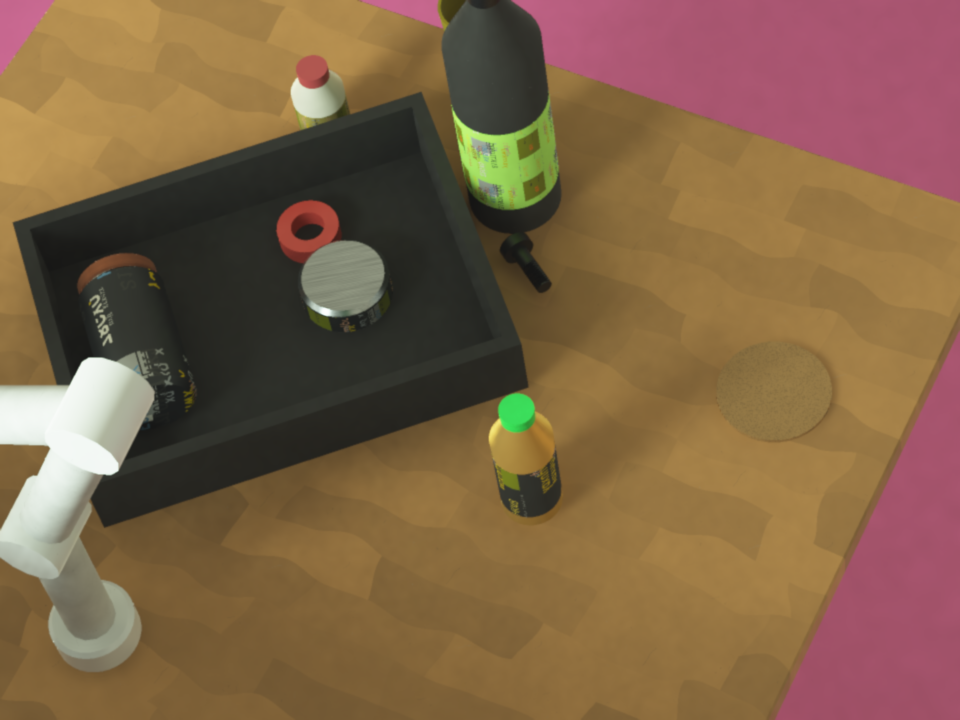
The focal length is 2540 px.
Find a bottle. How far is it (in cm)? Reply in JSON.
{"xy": [525, 462], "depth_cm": 213.0}
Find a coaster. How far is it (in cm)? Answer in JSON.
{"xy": [774, 391], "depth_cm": 226.4}
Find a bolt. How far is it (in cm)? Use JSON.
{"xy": [523, 257], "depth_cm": 234.4}
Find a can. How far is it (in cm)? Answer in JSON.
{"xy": [345, 285], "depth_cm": 232.9}
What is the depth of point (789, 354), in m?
2.28
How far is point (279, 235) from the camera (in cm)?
238.6
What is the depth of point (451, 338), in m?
2.33
